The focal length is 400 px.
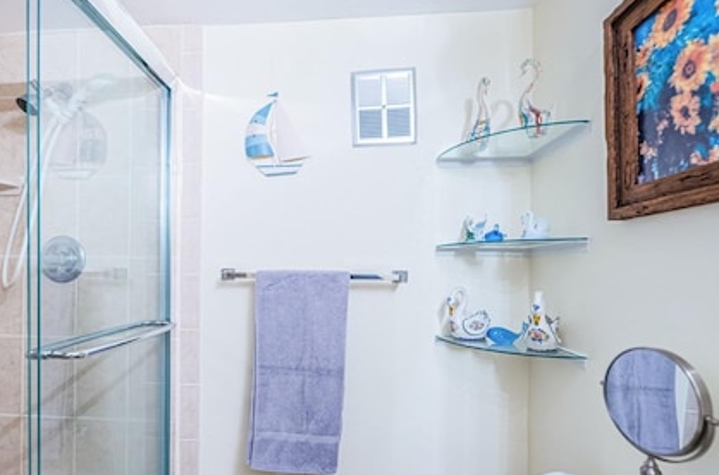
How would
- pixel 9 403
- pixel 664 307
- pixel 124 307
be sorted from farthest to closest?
pixel 9 403 > pixel 124 307 > pixel 664 307

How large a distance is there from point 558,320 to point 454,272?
32 cm

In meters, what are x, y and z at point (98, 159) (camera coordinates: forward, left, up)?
(0.97, 0.67, 0.20)

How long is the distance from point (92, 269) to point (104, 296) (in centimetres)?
9

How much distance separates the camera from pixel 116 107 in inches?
42.1

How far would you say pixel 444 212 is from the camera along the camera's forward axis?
1410 millimetres

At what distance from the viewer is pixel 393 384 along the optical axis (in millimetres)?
1352

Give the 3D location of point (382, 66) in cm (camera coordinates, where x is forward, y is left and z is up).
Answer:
(145, -6, 57)

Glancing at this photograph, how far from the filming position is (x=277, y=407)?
1.25 m

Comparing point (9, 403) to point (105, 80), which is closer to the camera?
point (105, 80)

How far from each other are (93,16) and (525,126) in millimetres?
1173

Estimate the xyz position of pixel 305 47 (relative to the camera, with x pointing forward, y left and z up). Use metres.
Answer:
(1.44, 0.20, 0.65)

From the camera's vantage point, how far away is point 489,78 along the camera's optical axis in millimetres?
1455

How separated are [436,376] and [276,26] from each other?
1316 mm

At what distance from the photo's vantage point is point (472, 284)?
1.39 m

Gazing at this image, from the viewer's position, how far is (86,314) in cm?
91

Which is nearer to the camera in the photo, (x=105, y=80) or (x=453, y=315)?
(x=105, y=80)

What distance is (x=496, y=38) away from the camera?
1471 millimetres

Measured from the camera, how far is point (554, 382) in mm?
1240

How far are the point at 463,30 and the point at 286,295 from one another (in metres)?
1.06

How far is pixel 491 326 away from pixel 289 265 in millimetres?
687

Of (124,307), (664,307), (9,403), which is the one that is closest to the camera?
(664,307)

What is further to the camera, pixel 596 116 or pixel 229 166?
pixel 229 166
